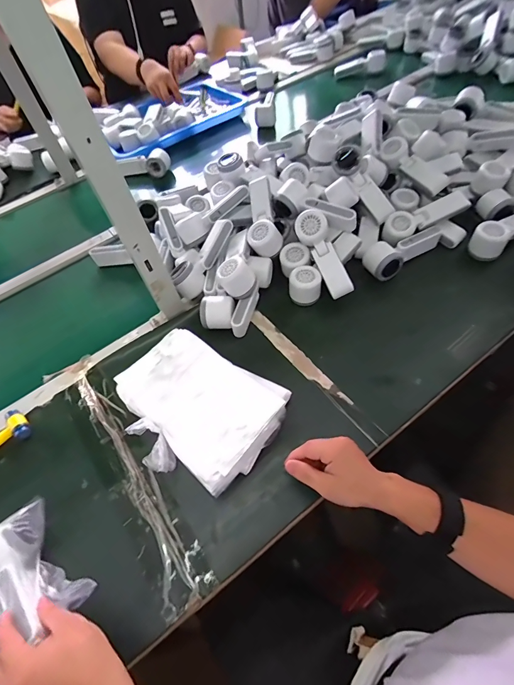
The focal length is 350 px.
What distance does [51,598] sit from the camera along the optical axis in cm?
42.3

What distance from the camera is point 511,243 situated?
0.686m

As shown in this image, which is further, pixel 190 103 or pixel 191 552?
pixel 190 103

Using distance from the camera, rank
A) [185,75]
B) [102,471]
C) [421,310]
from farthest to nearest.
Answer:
[185,75]
[421,310]
[102,471]

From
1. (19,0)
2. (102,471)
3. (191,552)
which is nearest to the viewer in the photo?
(19,0)

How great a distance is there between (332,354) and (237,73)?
122.1 cm

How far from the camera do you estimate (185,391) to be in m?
0.539

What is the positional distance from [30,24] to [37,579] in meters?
0.598

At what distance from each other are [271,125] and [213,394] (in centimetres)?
94.9

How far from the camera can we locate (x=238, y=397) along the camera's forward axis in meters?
0.529

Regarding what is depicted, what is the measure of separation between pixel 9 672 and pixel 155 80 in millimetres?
1459

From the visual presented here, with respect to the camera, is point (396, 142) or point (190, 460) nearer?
point (190, 460)

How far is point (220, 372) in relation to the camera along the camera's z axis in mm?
554

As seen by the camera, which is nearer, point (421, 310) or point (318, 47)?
point (421, 310)

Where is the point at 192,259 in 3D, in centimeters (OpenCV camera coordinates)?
(-12.7, -16.3, 69.3)

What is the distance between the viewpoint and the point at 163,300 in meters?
0.637

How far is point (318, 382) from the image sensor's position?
575mm

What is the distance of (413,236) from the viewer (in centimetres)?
66.2

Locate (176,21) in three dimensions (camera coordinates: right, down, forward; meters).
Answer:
(-0.336, -1.337, 1.464)

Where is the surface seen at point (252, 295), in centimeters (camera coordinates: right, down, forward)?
(-0.8, -8.4, 63.4)

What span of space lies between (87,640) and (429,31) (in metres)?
1.675

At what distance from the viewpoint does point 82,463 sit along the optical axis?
21.51 inches

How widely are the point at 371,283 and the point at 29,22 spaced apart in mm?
603
